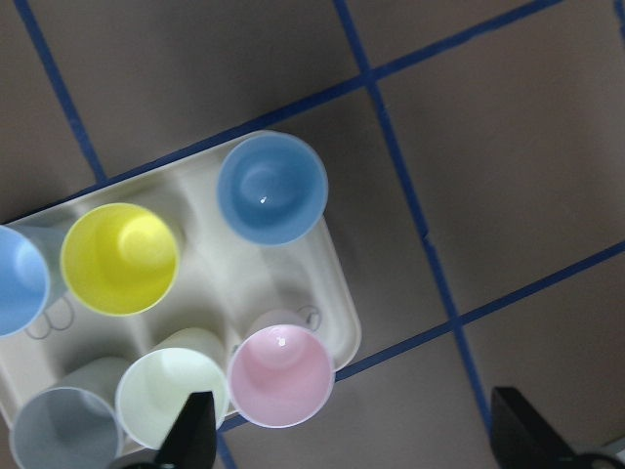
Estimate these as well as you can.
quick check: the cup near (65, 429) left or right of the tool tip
For the cup near (65, 429), it's left.
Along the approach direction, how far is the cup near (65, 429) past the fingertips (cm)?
18.1 centimeters in the pointing direction.
